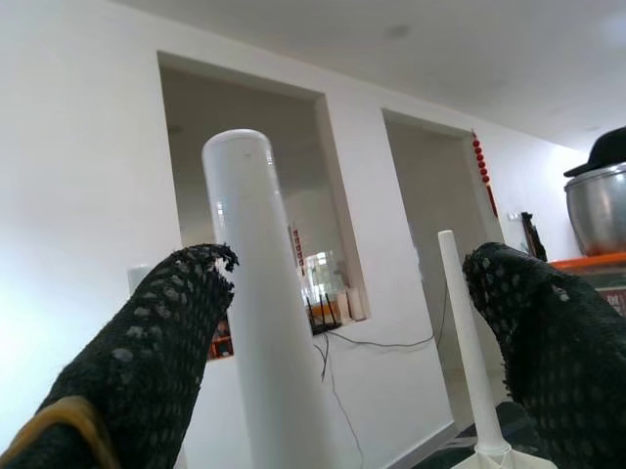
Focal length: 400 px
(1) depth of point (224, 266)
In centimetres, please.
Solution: 9.6
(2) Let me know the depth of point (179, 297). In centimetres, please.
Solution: 7.3
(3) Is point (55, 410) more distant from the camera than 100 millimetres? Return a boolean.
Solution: False
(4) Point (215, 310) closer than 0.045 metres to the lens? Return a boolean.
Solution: False
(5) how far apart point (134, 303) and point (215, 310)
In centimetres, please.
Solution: 2.0
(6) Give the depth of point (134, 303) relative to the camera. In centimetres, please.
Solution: 6.9
